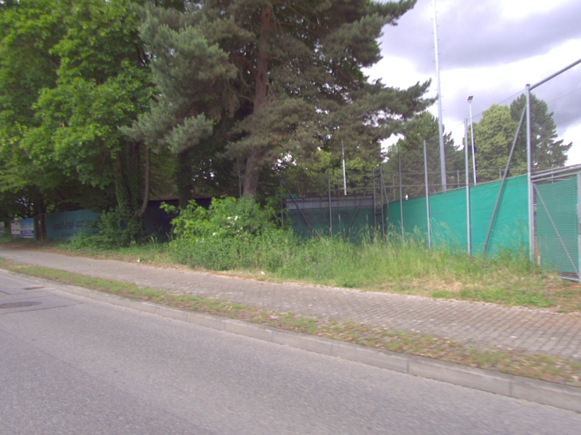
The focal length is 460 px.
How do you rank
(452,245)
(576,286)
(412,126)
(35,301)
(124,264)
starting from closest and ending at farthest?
1. (576,286)
2. (35,301)
3. (452,245)
4. (412,126)
5. (124,264)

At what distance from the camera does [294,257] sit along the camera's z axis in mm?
13038

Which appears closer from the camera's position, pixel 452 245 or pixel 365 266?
pixel 365 266

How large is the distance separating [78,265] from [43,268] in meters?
1.31

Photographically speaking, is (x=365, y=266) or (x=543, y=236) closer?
(x=543, y=236)

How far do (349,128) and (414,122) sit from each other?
6.91ft

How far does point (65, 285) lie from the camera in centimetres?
1126

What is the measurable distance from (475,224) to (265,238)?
597 cm

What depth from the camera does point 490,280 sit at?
8.73m

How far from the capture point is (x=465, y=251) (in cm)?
1157

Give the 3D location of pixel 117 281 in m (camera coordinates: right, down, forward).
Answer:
(-4.05, 1.46, 11.05)

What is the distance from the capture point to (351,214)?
2326 cm

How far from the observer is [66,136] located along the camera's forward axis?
1543 centimetres

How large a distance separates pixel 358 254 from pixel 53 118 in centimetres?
1235

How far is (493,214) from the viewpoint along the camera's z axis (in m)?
11.3

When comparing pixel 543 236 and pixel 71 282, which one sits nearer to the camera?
pixel 543 236

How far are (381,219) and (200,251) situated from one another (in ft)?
35.9

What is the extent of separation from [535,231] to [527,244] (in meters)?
0.47

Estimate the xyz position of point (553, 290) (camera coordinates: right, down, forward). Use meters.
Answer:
(4.46, 1.20, 7.60)

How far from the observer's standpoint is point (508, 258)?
33.6 ft

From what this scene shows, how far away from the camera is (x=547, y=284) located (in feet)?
26.5

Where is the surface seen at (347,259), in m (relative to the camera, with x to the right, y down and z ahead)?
(1.43, 1.00, 11.38)

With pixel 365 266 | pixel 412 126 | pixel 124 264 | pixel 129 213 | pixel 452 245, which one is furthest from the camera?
pixel 129 213
